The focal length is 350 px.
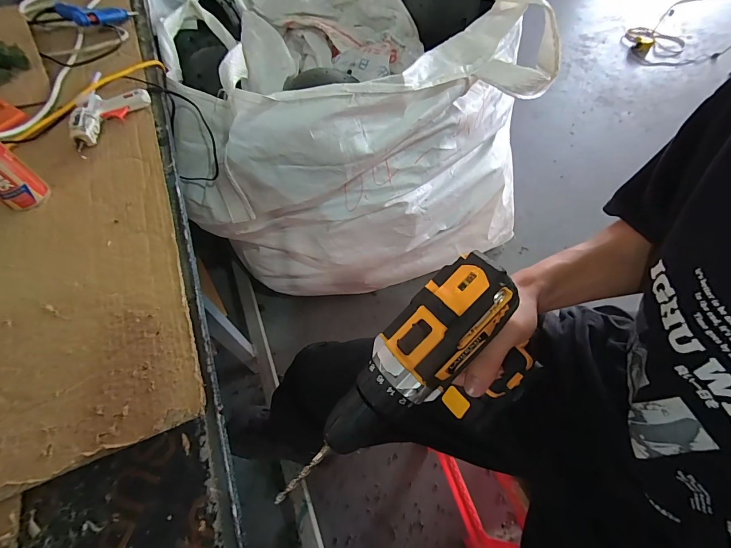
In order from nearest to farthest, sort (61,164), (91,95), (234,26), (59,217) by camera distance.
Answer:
1. (59,217)
2. (61,164)
3. (91,95)
4. (234,26)

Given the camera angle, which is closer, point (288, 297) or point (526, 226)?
point (288, 297)

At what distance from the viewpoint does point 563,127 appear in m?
1.622

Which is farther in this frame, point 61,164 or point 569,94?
point 569,94

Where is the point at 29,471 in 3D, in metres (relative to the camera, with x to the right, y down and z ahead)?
(-0.312, 0.184, 0.323)

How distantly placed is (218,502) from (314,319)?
858mm

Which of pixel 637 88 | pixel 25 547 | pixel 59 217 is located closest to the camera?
pixel 25 547

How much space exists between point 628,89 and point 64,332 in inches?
92.88

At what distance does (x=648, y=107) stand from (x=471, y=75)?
5.469 ft

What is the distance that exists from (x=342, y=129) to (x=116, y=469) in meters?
0.567

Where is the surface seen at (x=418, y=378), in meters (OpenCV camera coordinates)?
(0.037, 0.073, 0.243)

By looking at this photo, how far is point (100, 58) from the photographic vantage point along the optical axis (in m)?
0.708

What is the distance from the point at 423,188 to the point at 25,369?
0.764 meters

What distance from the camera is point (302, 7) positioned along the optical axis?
0.931m

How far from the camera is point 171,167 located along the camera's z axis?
1.738ft

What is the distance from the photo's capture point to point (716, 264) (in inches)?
9.98

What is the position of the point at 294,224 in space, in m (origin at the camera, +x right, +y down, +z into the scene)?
(-0.175, -0.122, 0.857)

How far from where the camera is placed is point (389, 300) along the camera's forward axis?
1.207 m

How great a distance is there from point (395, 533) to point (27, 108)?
47.66 inches

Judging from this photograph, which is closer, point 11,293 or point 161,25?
point 11,293

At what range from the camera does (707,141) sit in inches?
10.49

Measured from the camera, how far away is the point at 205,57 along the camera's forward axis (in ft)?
2.638

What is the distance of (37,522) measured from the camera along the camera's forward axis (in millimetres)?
309
